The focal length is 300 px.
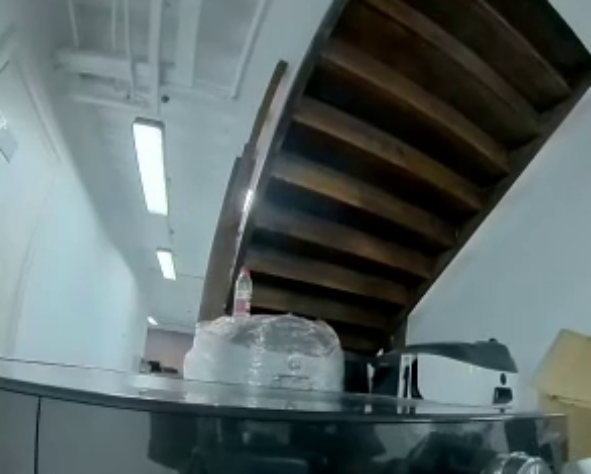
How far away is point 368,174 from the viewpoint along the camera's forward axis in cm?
160.2

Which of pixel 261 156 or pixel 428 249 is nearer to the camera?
pixel 261 156

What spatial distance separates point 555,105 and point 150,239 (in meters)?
4.167

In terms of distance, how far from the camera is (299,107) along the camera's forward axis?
4.521 feet

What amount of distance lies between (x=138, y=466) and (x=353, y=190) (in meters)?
1.578

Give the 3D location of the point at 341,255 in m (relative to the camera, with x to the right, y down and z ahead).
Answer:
(0.271, 0.102, 1.831)

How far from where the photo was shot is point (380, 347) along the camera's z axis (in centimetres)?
223.8

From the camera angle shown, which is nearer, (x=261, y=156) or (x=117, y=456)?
(x=117, y=456)

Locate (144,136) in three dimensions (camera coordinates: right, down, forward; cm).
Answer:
(-97.7, -67.7, 205.2)

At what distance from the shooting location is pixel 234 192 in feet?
6.794

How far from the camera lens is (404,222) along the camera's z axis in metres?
1.659

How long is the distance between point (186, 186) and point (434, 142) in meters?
2.291

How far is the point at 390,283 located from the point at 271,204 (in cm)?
96.5

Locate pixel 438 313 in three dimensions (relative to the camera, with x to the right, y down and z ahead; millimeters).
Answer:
(967, 490, 1877)

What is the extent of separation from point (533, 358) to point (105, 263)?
3769 mm

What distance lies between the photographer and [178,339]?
4.391 m

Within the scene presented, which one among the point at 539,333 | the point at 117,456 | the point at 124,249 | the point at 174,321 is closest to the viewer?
the point at 117,456

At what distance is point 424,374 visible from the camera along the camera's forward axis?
1.074 metres

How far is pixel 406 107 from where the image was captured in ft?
4.434

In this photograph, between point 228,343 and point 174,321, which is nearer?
point 228,343

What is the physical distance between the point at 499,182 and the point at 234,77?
5.127 feet

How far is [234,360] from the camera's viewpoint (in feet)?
3.075

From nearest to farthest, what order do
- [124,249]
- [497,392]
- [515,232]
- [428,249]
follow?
[497,392], [515,232], [428,249], [124,249]
